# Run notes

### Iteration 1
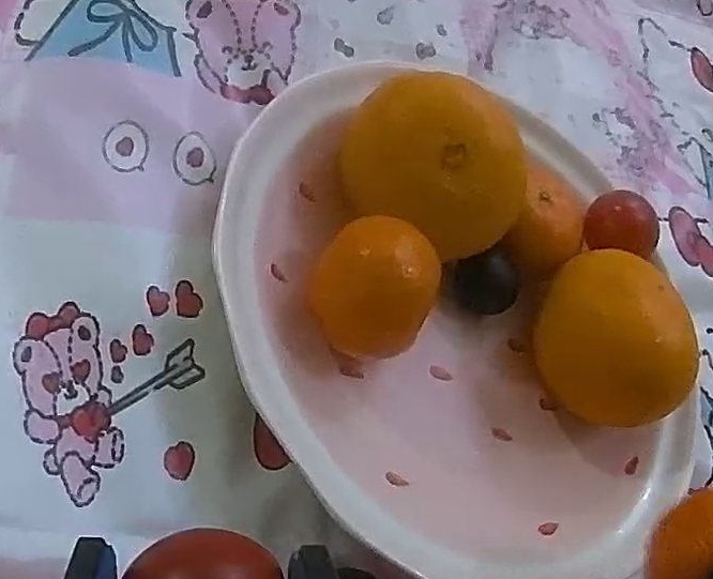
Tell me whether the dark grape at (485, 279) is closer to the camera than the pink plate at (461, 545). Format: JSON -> {"value": false}

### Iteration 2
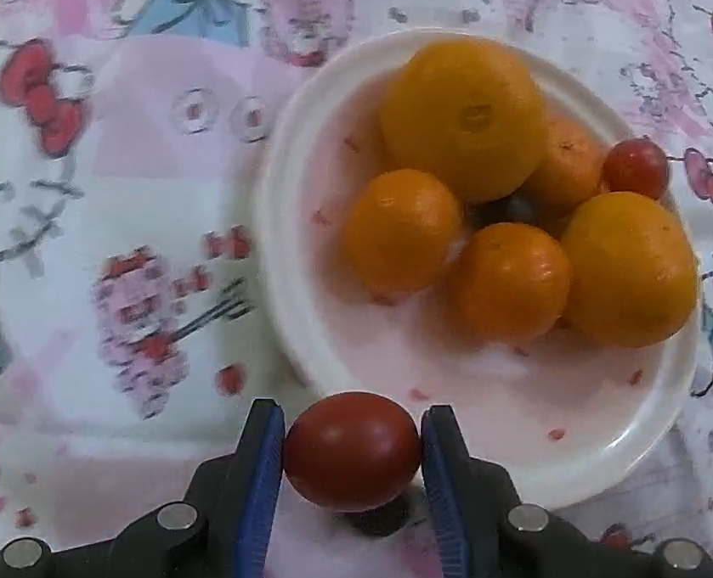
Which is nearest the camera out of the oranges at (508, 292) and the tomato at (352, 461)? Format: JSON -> {"value": "tomato"}
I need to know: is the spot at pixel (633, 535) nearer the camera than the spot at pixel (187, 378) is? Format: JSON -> {"value": false}
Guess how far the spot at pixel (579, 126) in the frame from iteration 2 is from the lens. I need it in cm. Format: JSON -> {"value_cm": 22.4}
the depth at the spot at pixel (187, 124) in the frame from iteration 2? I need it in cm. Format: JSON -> {"value_cm": 17.4}
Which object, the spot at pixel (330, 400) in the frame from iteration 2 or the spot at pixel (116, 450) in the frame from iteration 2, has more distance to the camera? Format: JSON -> {"value": "spot at pixel (116, 450) in the frame from iteration 2"}
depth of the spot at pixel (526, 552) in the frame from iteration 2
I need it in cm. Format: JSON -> {"value_cm": 6.7}
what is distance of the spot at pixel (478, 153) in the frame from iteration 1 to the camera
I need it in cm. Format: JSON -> {"value_cm": 19.9}
